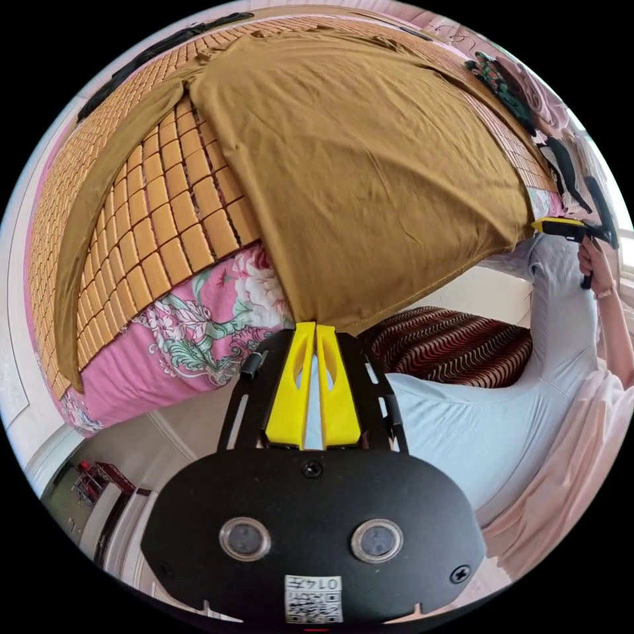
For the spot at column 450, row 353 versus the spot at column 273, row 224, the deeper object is the spot at column 450, row 353.
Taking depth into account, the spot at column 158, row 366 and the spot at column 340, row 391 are 20.6 cm apart.
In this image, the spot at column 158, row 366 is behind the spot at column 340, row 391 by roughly 8.0 cm.
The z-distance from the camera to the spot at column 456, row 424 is 15.6 cm.
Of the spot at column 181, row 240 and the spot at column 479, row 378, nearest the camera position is the spot at column 181, row 240.
